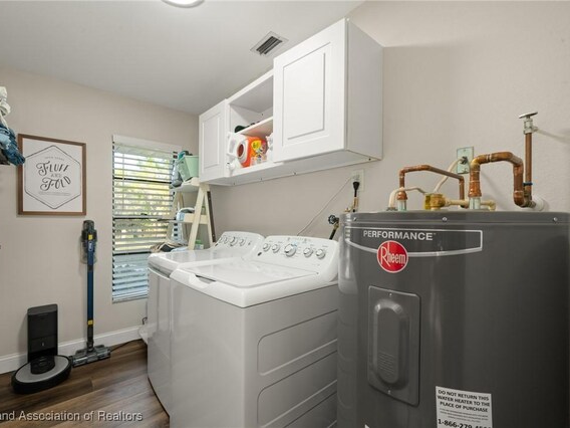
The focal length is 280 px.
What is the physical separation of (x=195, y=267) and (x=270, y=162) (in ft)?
2.60

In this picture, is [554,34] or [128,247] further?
[128,247]

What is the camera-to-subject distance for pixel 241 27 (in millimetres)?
1781

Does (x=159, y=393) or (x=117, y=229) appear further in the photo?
(x=117, y=229)

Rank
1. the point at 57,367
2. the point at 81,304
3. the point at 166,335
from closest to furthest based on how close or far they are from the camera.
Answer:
the point at 166,335 → the point at 57,367 → the point at 81,304

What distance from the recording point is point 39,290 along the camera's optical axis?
231cm

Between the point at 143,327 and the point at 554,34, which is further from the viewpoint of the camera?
the point at 143,327

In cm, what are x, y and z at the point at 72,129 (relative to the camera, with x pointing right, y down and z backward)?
(-194, -77, -248)

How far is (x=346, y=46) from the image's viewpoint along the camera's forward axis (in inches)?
50.3

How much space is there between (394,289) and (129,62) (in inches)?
99.0

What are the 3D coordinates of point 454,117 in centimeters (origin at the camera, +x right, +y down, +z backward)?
(77, -44, -127)

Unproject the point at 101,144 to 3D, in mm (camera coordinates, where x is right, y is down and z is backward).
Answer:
(-1772, -673, -2631)

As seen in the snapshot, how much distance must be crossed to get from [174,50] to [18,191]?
1721mm

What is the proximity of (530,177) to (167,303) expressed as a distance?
5.86 feet

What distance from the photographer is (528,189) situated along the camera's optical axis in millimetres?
968

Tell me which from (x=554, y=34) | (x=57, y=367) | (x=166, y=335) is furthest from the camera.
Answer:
(x=57, y=367)

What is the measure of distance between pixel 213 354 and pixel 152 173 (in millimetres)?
2443

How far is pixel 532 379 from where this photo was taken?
0.62 meters

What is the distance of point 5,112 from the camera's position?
1.70 metres

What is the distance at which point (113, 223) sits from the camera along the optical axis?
2.74 metres

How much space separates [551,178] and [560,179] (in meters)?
0.02

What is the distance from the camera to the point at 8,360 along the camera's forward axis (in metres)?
2.18

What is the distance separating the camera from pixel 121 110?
8.97 ft
